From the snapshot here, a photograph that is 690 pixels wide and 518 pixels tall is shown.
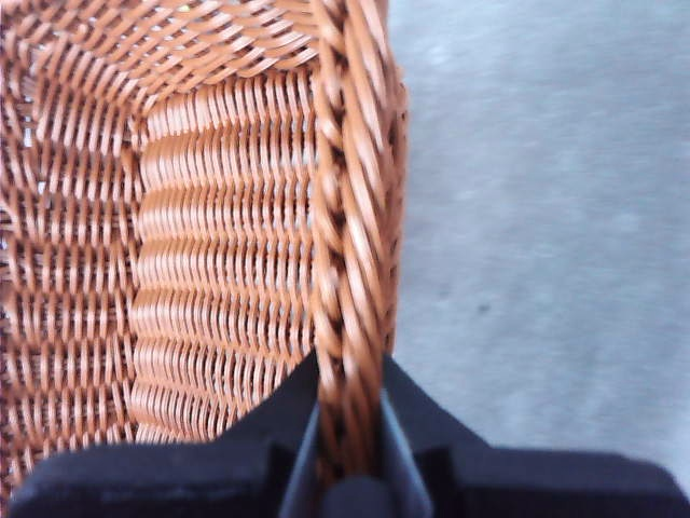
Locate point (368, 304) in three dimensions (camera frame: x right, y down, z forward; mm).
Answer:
(3, 10, 98)

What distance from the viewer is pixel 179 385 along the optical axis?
0.224 m

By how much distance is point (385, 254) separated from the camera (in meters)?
0.101

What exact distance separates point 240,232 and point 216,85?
70 mm

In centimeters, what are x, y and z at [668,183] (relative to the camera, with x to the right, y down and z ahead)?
(15.8, -3.7, 24.5)

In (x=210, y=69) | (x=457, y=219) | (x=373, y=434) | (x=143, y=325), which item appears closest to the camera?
(x=373, y=434)

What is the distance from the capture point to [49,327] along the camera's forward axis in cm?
23.5

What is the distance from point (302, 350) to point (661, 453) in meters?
0.169

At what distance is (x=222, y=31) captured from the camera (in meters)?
0.192

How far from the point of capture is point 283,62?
198 mm

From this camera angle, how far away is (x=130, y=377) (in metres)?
0.249

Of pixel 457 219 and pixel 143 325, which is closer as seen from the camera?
pixel 143 325

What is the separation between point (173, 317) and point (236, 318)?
4.3 cm

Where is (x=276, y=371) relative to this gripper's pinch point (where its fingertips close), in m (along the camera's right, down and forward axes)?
(-0.030, 0.019, 0.059)

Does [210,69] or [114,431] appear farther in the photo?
[114,431]

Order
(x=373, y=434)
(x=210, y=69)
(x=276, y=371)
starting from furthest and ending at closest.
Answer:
(x=210, y=69)
(x=276, y=371)
(x=373, y=434)

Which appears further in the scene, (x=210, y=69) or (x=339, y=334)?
(x=210, y=69)

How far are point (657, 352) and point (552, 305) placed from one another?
0.050 m

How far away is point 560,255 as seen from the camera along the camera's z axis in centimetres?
25.9

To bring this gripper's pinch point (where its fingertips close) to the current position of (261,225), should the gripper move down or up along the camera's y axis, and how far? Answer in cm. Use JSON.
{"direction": "up", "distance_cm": 3.9}

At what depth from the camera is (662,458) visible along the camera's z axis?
218mm

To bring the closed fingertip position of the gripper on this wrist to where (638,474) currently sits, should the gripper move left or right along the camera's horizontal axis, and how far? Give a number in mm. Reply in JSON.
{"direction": "right", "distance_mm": 33}

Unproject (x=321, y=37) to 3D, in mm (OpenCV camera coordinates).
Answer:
(-7, -46, 102)

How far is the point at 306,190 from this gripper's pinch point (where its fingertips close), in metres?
0.081

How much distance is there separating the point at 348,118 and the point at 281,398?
57 mm

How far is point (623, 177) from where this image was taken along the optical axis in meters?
0.255
